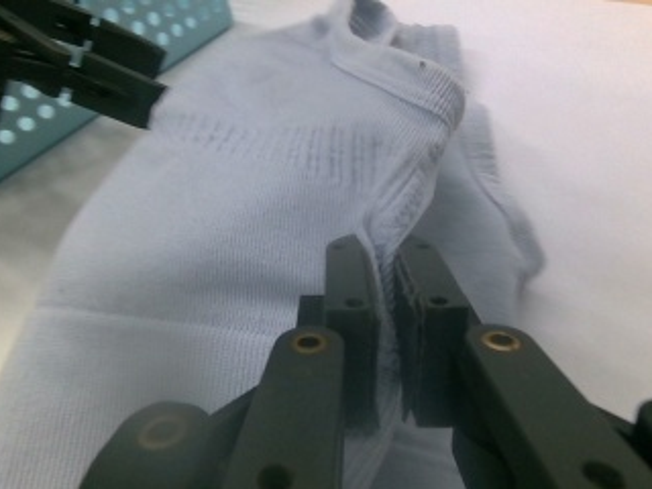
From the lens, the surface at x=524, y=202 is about 204 millimeters away.
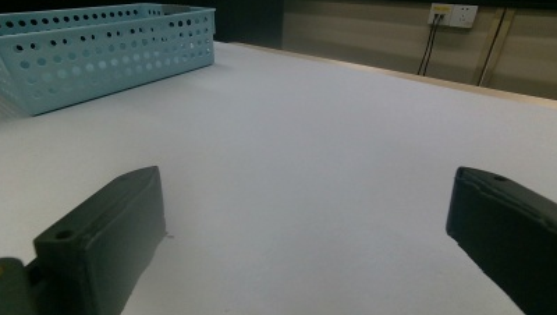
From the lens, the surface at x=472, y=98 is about 367 millimeters away.
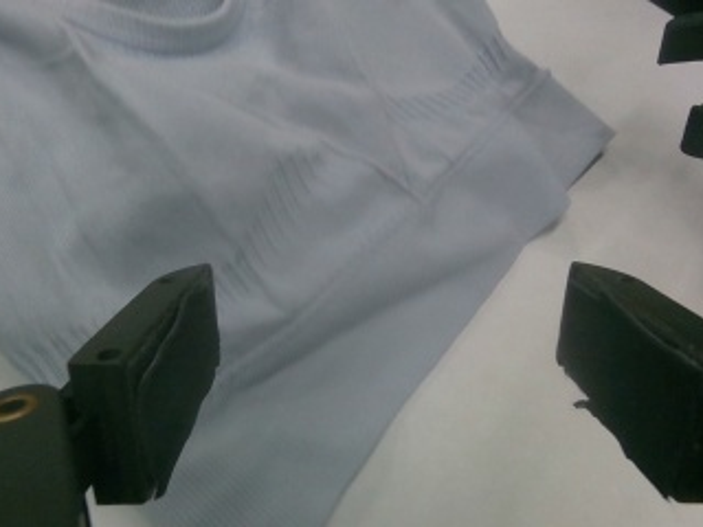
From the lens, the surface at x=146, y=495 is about 68 millimeters away.
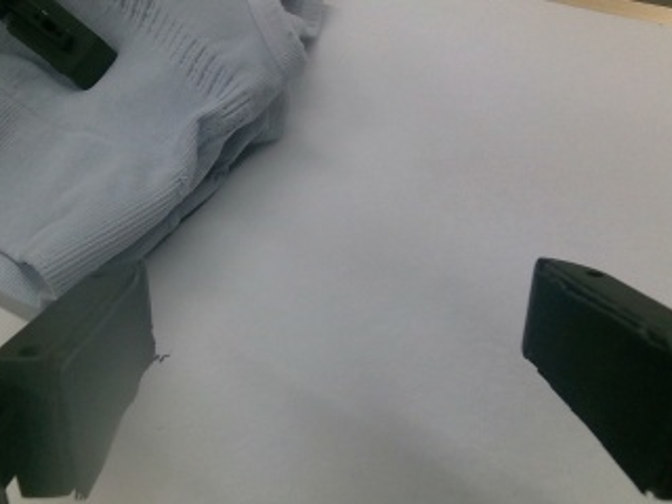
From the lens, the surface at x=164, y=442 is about 131 millimeters away.
